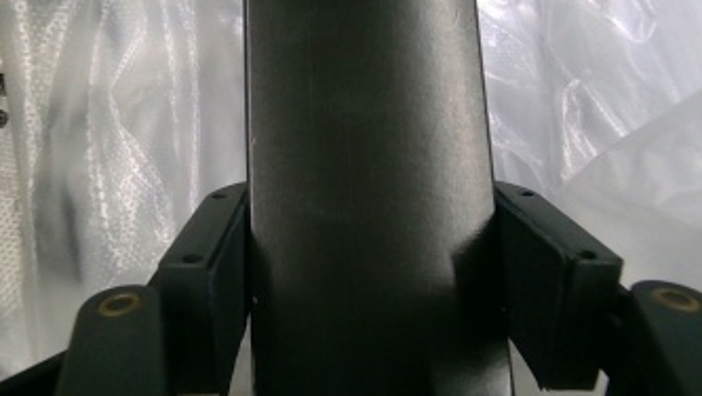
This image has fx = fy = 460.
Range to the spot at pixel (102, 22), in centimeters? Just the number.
12.0
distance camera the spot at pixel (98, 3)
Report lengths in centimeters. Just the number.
11.8
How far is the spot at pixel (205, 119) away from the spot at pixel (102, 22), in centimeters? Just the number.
3.7
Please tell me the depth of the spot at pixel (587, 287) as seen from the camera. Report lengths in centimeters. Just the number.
7.0
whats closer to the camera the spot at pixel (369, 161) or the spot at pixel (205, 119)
spot at pixel (369, 161)
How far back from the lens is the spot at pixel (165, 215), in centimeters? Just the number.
12.2
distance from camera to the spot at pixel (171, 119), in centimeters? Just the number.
12.7
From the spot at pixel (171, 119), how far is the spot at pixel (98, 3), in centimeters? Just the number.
3.6
